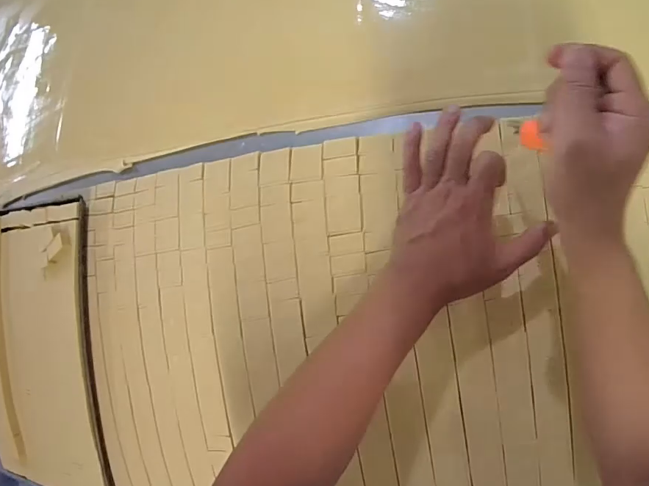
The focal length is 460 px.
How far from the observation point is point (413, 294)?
357 mm

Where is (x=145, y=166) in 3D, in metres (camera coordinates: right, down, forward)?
(-0.253, -0.100, 0.588)

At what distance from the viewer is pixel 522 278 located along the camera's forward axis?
0.43 metres

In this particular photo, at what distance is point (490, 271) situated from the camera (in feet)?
1.23

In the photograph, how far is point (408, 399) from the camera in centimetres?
45.2

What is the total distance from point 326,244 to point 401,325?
157 mm

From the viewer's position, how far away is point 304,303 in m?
0.49

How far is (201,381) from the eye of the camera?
52.1 centimetres

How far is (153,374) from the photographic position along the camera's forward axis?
1.782ft

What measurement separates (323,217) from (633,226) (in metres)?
0.34

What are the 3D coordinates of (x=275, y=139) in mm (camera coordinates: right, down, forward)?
(-62, -120, 529)

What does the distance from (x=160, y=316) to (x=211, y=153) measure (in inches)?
8.19

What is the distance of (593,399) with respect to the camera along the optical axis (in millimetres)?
283

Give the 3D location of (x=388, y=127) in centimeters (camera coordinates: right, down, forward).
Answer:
(6.6, -12.6, 48.5)

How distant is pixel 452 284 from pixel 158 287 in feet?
1.22

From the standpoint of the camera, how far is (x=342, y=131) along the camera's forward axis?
50.2 centimetres

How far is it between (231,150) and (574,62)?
15.98 inches
